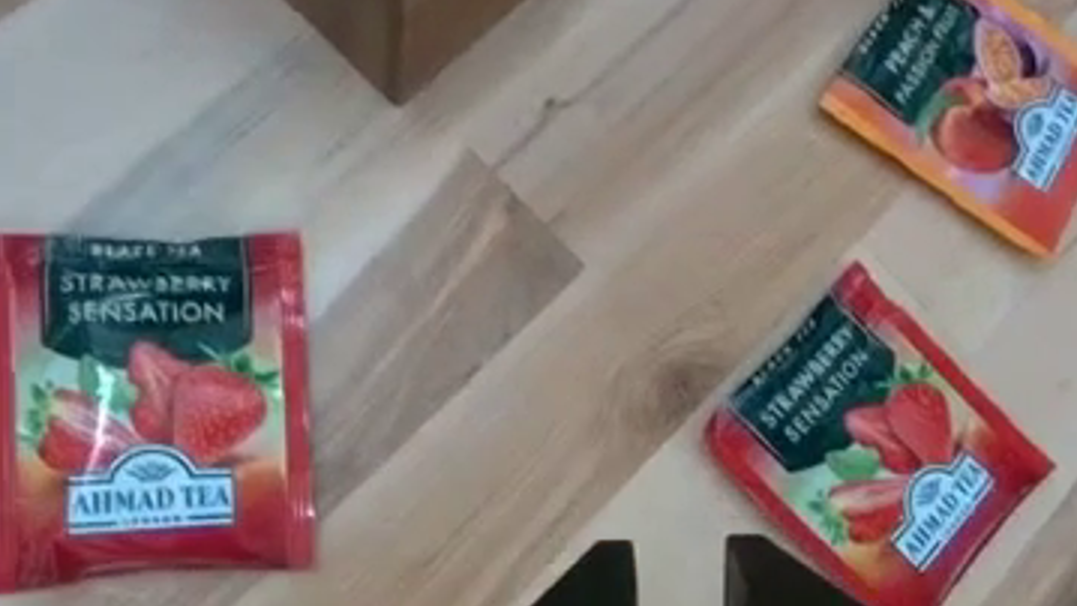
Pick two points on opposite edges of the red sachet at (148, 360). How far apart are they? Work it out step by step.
Actual span ≈ 7.1 cm
Edge pixels: (147, 242), (151, 569)
Span in the image = √((151 - 147)² + (569 - 242)²) = 327 px
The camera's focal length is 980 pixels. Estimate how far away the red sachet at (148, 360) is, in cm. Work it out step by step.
Depth = focal length · actual span / span in the image = 980 · 7.1 / 327 = 21.3 cm
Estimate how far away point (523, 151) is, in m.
0.24
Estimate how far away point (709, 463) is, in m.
0.24
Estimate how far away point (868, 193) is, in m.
0.26
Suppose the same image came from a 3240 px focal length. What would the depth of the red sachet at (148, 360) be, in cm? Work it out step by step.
Depth = focal length · actual span / span in the image = 3240 · 7.1 / 327 = 70.3 cm
